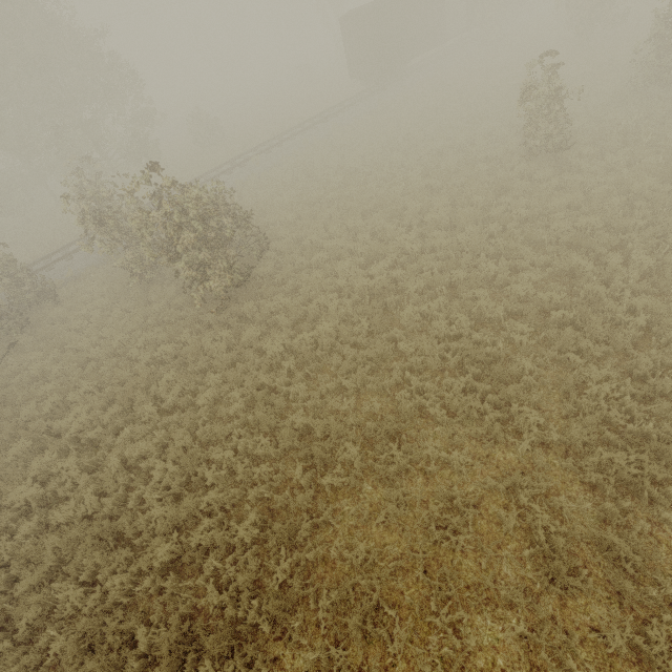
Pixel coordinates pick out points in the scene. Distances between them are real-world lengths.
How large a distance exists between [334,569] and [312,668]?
1295 mm

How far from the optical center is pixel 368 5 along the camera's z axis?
2298cm

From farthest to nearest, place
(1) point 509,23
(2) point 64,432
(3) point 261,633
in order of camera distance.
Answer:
1. (1) point 509,23
2. (2) point 64,432
3. (3) point 261,633

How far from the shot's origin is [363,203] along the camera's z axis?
15.1 metres

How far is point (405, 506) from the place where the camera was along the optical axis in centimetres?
629

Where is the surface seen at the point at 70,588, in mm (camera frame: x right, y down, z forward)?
(-5043, 4803, 6391)

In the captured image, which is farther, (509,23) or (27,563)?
(509,23)

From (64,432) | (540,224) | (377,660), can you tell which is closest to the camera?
(377,660)

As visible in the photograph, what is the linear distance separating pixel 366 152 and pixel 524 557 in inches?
765

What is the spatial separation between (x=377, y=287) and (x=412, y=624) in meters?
7.77

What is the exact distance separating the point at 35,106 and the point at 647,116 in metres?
34.7

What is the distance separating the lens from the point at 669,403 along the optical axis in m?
6.02

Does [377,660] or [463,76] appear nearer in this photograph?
[377,660]

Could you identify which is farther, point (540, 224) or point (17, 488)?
point (540, 224)

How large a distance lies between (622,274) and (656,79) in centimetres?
1303

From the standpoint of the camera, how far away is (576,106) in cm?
1524

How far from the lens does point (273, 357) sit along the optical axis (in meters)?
10.0

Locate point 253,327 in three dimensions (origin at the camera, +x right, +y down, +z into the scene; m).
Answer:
(-2.65, -0.29, 10.80)

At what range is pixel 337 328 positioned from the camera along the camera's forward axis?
10211 millimetres

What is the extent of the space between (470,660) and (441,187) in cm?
1472

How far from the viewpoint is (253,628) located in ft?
18.5

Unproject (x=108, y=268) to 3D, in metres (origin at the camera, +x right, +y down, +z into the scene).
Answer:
(-11.37, -3.39, 16.81)

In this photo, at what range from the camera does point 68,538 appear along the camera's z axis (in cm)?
711
